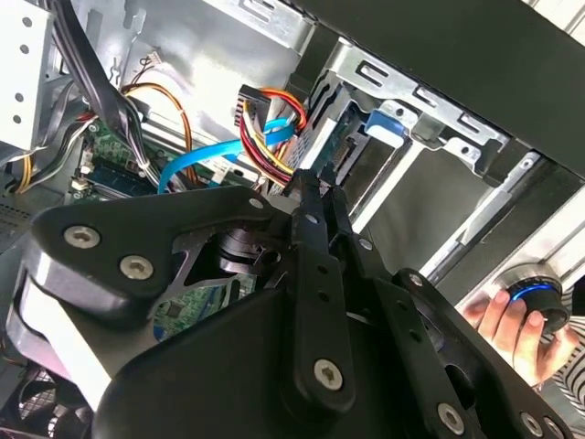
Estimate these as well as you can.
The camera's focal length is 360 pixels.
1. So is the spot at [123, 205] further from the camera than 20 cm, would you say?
no
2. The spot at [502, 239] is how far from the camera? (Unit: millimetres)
~166 mm
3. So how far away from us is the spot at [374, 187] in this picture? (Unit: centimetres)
~17.7 cm
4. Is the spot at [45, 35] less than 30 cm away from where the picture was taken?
yes
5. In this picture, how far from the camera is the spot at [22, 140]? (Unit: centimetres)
~15.5 cm
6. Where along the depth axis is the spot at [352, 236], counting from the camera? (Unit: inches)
~5.0 in
